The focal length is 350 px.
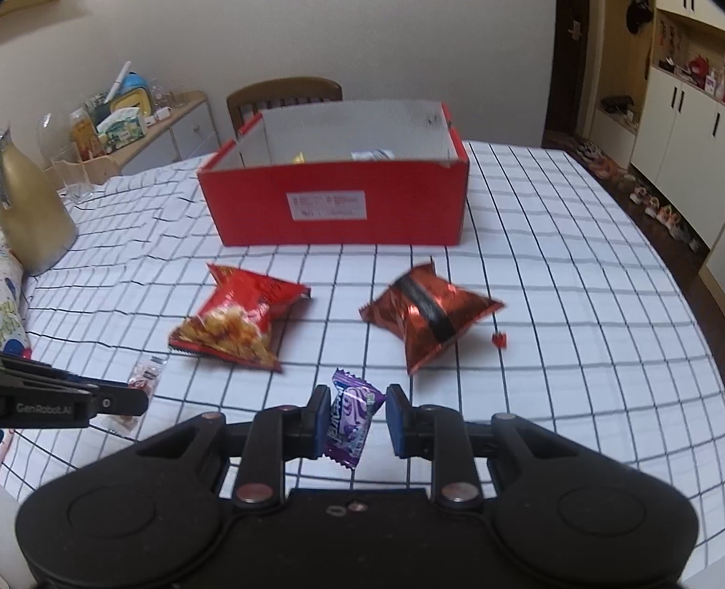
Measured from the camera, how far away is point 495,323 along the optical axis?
298 millimetres

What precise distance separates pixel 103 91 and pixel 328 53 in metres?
0.839

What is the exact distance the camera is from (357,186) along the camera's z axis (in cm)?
32.5

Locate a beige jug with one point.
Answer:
[27, 212]

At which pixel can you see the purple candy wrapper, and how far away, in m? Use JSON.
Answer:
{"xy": [350, 415], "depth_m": 0.130}

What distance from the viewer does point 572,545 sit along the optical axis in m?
0.036

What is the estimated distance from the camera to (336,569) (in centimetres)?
3.8

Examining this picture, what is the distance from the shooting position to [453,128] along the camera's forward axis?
1.180ft

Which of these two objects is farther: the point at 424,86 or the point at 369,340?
the point at 424,86

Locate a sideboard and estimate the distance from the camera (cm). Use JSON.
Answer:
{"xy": [152, 135], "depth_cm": 79.7}

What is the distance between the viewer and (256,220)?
370 millimetres

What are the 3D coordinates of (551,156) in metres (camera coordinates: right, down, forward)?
(0.351, -0.260, 0.544)

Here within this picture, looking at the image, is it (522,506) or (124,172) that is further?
(124,172)

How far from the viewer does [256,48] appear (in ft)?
3.133

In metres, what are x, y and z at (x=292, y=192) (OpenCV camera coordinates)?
(-0.070, -0.103, 0.336)

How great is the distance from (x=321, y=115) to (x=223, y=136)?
0.942m

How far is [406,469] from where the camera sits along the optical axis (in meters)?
0.217

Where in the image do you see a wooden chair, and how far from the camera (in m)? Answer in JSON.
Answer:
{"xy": [285, 97], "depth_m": 1.059}

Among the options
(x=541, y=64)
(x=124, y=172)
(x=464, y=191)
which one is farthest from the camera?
(x=541, y=64)

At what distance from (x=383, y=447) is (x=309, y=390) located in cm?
7.5

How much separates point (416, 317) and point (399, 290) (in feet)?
0.096

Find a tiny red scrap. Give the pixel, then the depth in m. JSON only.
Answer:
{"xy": [499, 340], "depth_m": 0.278}
